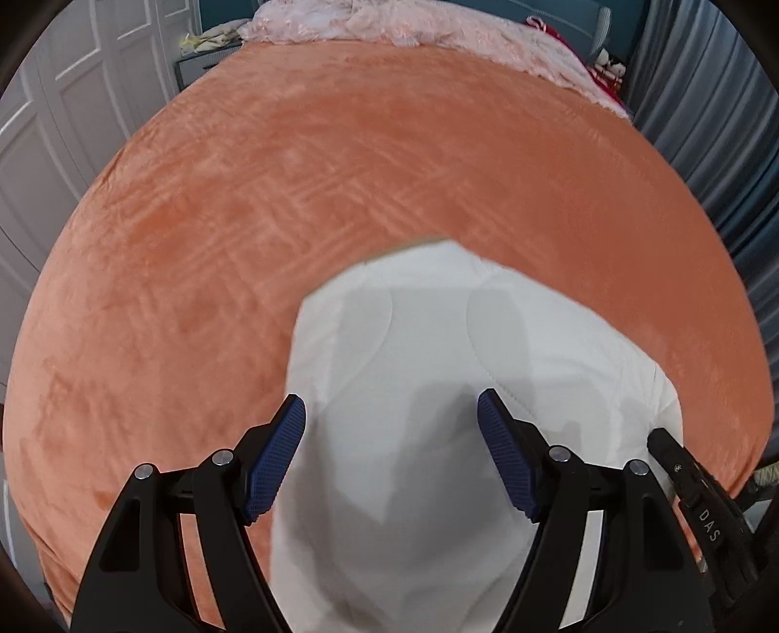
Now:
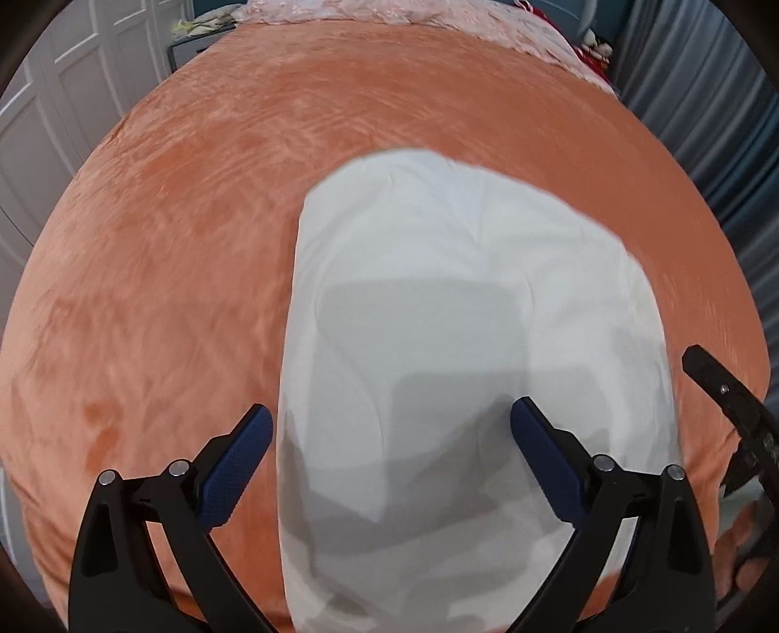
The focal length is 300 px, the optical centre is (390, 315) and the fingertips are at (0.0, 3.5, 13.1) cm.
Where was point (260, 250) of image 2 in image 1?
[245, 361]
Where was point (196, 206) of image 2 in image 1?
[180, 295]
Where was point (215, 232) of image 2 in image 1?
[200, 332]
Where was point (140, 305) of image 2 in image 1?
[133, 404]
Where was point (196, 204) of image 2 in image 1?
[180, 292]
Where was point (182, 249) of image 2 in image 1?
[168, 347]
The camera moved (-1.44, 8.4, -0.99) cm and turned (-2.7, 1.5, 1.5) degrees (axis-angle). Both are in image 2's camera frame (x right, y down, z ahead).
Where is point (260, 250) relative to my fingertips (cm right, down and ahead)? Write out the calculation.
Match in image 1: (245, 361)
Lens distortion: too large to triangulate
Estimated depth ~ 22.8 cm
Right of the camera ~ -10.7 cm
Down from the camera ~ -5.4 cm
From the fingertips = (right, down, depth) - fingertips = (-10.7, -5.4, 22.8) - (0.0, 3.5, 13.1) = (-10.7, -8.9, 9.7) cm
Between the fingers? no
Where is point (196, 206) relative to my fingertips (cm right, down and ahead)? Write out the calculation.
Match in image 1: (180, 295)
Lens distortion: too large to triangulate
Estimated depth ~ 24.1 cm
Right of the camera ~ -19.4 cm
Down from the camera ~ -10.9 cm
From the fingertips = (right, down, depth) - fingertips = (-19.4, -10.9, 24.1) - (0.0, 3.5, 13.1) = (-19.4, -14.4, 11.0) cm
Between the fingers? no
